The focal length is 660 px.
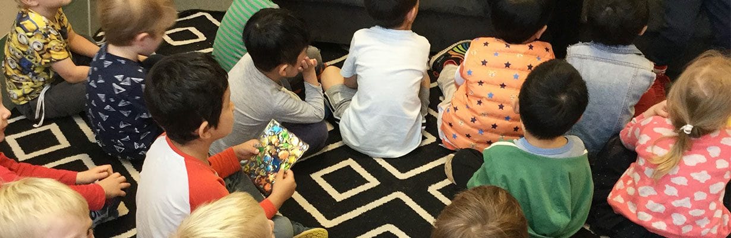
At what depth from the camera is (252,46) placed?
1910mm

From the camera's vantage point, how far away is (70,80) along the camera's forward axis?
7.61 ft

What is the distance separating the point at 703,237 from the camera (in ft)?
5.94

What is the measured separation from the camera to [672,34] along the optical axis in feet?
7.71

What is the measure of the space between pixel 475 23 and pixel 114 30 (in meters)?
1.36

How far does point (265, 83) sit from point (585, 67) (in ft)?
3.23

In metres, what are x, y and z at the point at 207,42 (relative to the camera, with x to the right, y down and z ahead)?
(-0.68, -0.33, 2.84)

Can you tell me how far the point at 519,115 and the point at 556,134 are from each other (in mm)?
212

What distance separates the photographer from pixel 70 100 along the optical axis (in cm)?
235

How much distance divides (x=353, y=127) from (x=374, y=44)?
287 millimetres

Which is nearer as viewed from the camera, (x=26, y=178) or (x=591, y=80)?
(x=26, y=178)

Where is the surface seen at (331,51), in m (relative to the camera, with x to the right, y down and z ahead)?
(-0.15, -0.29, 2.81)

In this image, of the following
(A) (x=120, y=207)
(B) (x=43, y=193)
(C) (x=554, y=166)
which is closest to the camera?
(B) (x=43, y=193)

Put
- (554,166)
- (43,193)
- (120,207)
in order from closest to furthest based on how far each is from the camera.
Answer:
(43,193), (554,166), (120,207)

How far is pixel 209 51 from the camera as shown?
2.77 metres

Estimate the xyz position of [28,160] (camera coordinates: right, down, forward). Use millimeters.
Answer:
(-1121, 137, 2193)

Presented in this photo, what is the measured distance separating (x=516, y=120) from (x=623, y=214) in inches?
16.4

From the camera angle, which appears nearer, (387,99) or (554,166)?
(554,166)

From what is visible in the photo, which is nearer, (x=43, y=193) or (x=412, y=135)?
(x=43, y=193)

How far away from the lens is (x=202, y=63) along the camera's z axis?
5.08 ft

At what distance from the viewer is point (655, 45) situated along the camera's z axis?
7.95 feet

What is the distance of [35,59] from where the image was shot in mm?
2217

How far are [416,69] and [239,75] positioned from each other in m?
0.57
